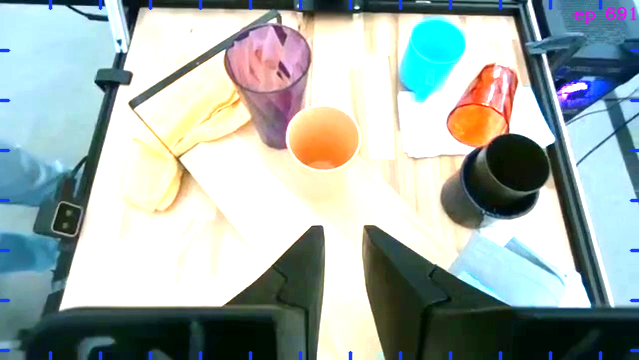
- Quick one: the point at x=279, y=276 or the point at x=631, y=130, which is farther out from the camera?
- the point at x=631, y=130
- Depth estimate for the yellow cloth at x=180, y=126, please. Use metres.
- 0.490 meters
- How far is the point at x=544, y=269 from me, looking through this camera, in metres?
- 0.293 meters
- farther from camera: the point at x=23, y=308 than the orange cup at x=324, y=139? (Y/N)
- Y
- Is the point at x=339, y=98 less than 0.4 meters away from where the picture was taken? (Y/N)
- N
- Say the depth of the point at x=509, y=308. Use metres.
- 0.041 meters
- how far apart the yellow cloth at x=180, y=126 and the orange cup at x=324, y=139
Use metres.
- 0.233 meters
